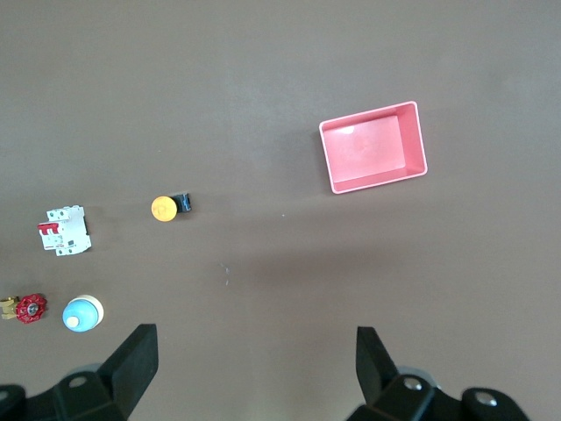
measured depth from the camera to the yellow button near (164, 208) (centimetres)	51.5
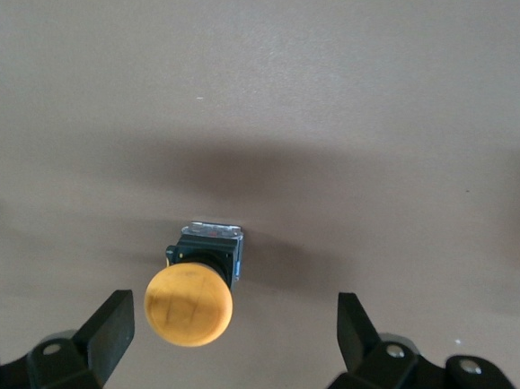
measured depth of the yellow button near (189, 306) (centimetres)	14.9
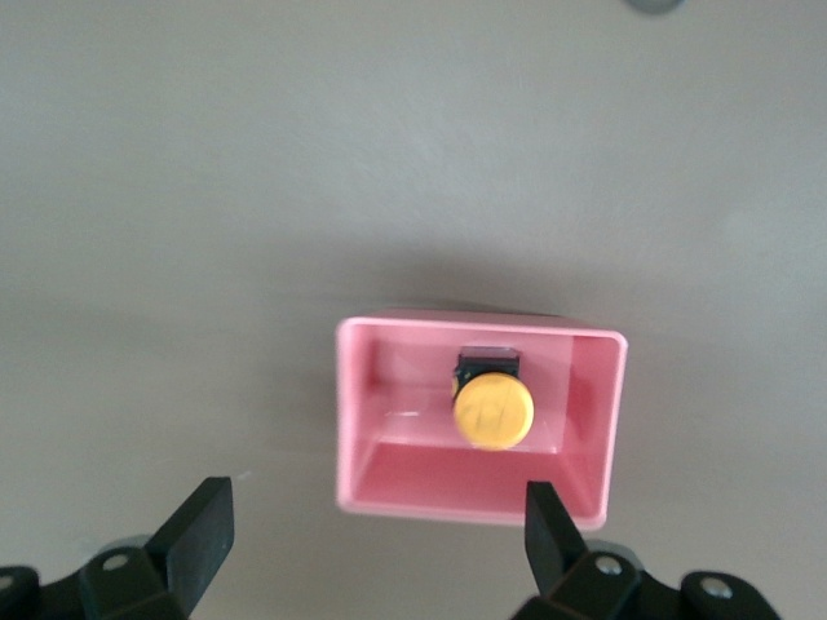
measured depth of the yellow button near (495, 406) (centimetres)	25.1
